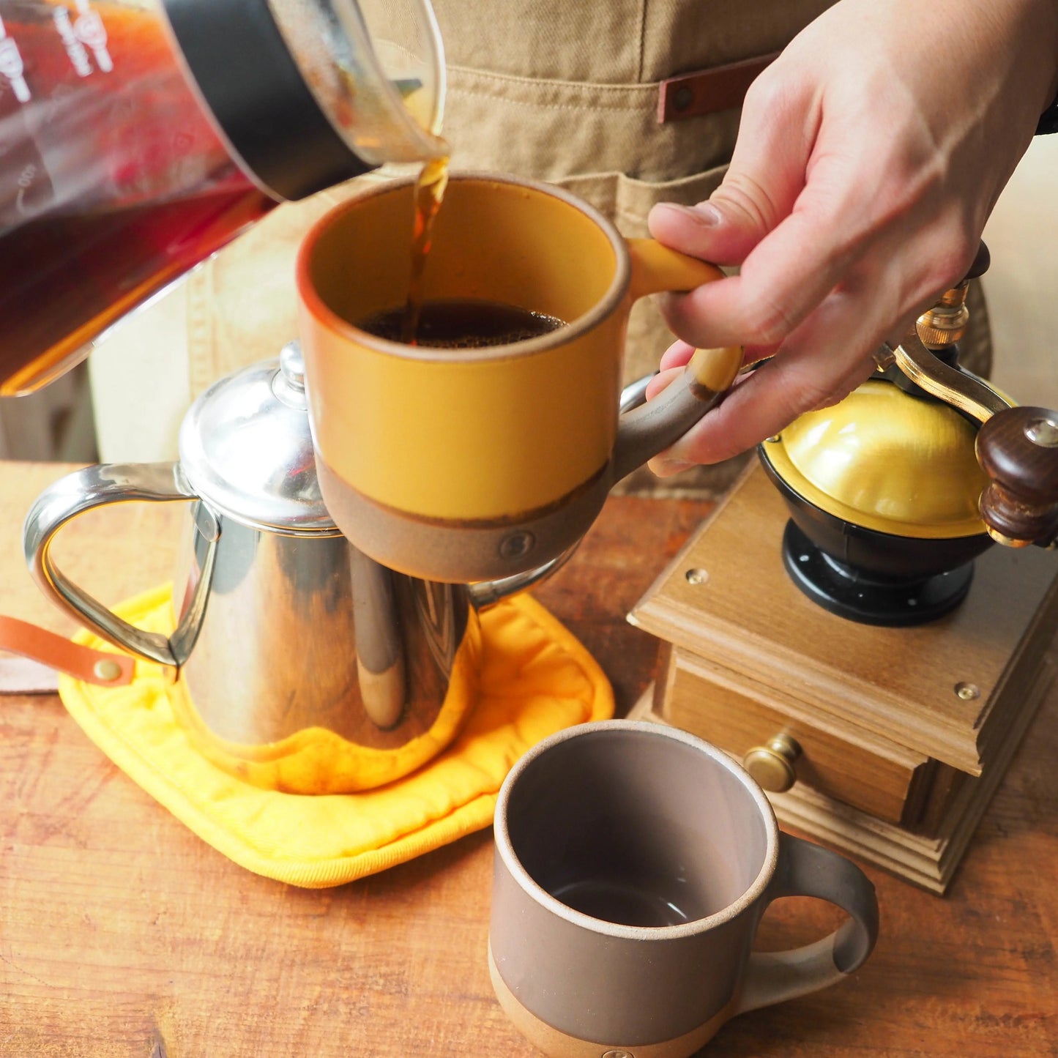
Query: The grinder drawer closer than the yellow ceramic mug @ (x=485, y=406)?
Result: no
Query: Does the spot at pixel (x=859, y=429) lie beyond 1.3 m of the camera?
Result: no
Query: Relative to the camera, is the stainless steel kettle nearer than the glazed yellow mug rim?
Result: no
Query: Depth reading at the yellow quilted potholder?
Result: about 0.648 m
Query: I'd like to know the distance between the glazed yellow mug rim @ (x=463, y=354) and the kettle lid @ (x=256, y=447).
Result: about 0.160 m
